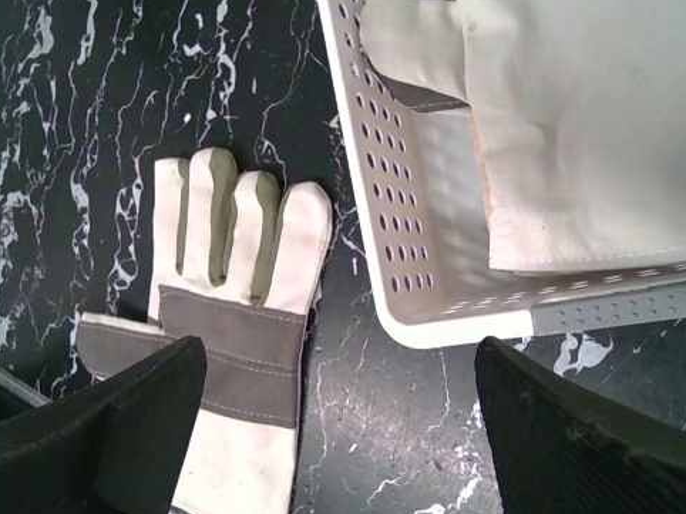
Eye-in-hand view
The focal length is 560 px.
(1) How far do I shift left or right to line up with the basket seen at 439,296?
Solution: 5.1 cm right
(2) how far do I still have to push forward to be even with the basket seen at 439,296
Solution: 10.6 cm
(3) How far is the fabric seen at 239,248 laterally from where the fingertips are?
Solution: 7.0 cm left
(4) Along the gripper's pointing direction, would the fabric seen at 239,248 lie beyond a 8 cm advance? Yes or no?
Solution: Yes
